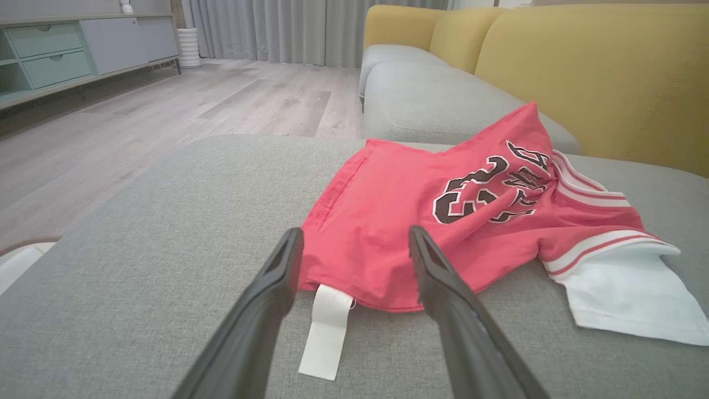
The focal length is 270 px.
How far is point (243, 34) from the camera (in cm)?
336.4
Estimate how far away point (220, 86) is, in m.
2.259
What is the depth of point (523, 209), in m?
0.281
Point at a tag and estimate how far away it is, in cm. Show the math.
Location: (327, 333)
Endpoints: (315, 377), (337, 290)
Apparent size = sqrt((337 - 315)^2 + (377 - 290)^2) = 90 px
Physical size ≈ 5.8 cm
Depth = focal length * physical size / apparent size = 270 * 5.8 / 90 = 17.4 cm
